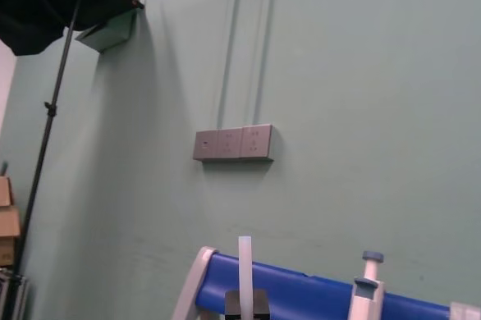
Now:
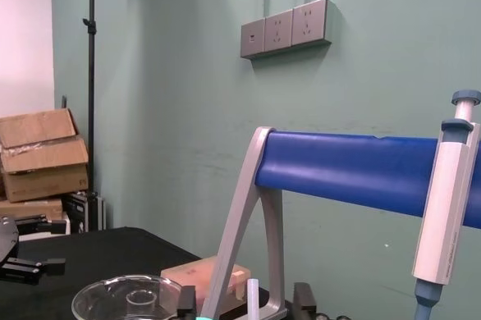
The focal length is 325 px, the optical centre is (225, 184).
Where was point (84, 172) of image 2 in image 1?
[10, 246]
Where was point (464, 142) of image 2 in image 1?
[371, 298]
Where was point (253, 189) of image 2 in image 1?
[193, 308]
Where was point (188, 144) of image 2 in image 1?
[132, 231]
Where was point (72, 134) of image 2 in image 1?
[6, 204]
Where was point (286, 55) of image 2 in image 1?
[234, 164]
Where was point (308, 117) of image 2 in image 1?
[250, 223]
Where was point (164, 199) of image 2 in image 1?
[97, 287]
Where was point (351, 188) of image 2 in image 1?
out of view
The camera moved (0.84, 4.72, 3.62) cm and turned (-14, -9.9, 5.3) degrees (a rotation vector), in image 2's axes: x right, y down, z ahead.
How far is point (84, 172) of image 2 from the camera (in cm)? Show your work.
Same point in image 1: (10, 246)
Lens distortion: small
Without the rotation = (10, 246) rotated by (14, 9.9, -5.3) degrees = (89, 179)
Disparity in y = 179 - 172 = 7 px, too small to triangulate
Depth by eye ≈ 183.7 cm
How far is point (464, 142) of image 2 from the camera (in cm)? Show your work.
Same point in image 1: (371, 298)
Lens distortion: small
Without the rotation = (371, 298) rotated by (14, 9.9, -5.3) degrees = (442, 204)
Disparity in y = 204 - 142 = 62 px
Pixels from centre = 204 - 184 = 20 px
Depth = (focal length × move down - pixels from centre × move ahead) / disparity = (325 × 4.72 - 20 × 3.62) / 62 = (1534 - 72.4) / 62 = 1461.6 / 62 = 23.6 cm
